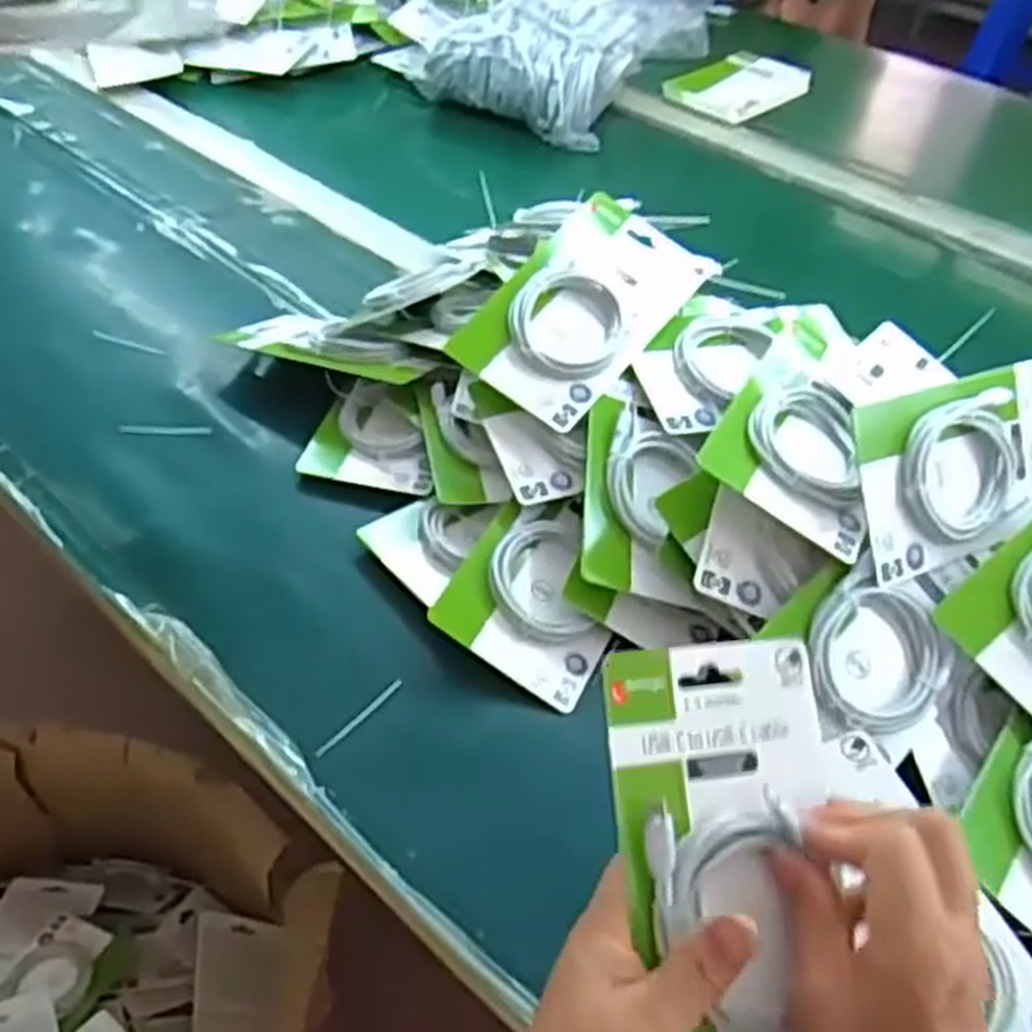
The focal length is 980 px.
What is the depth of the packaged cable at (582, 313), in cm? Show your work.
Edges: (657, 229), (503, 396)
Real span ≈ 15.5 cm
Span in the image = √((657 - 503)² + (396 - 229)²) = 227 px
Distance from the camera = focal length · real span / span in the image = 980 · 15.5 / 227 = 66.9 cm
